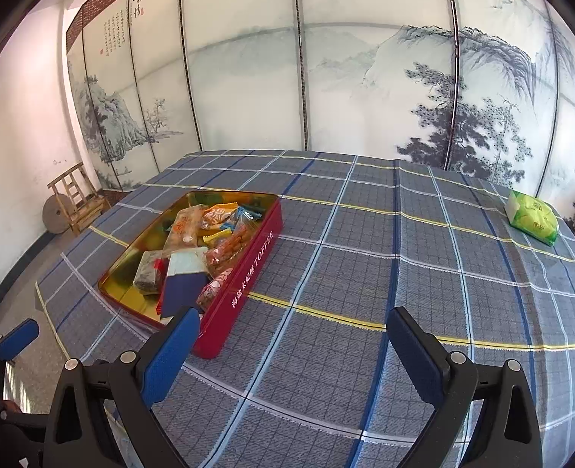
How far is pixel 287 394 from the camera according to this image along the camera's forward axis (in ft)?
0.549

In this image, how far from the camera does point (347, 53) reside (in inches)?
21.33

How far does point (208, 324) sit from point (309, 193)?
31.9 centimetres

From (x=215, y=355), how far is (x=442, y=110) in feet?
2.667

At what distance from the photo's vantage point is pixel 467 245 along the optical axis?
11.33 inches

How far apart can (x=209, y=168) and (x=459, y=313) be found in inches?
25.81

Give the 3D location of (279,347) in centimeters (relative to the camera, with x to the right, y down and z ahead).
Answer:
(-0.8, 11.0, 20.6)

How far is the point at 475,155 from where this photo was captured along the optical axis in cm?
55.9

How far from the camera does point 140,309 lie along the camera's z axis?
0.246 metres

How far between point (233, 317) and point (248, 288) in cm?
4.2

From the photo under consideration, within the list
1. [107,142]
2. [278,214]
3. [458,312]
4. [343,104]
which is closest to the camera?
[458,312]

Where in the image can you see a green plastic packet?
(533, 217)

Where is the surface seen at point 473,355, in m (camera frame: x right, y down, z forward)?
(0.194, 0.125, 0.159)

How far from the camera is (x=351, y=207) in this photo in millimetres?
393

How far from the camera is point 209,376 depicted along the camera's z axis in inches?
7.19

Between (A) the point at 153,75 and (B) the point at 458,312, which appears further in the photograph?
(A) the point at 153,75

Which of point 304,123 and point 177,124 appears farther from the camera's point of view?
point 177,124

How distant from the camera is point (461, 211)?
36.2 cm
